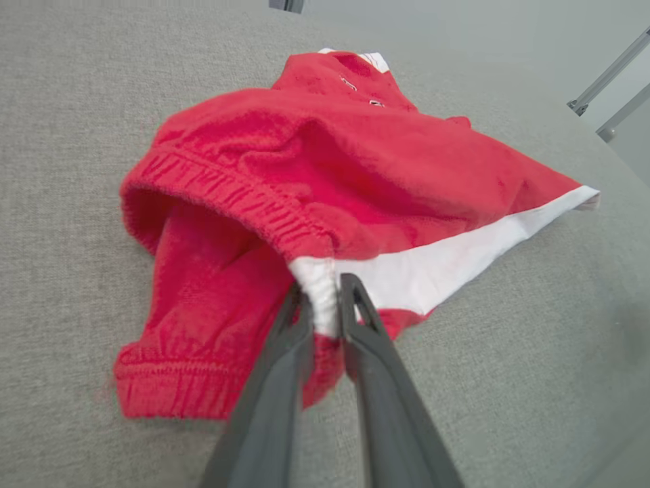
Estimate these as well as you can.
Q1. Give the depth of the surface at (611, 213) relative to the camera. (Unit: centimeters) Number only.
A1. 35.2

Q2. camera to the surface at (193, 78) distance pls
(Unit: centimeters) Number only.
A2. 22.0

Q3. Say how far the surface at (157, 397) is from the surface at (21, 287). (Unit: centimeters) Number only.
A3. 7.3

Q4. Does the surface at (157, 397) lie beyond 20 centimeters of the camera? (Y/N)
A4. N

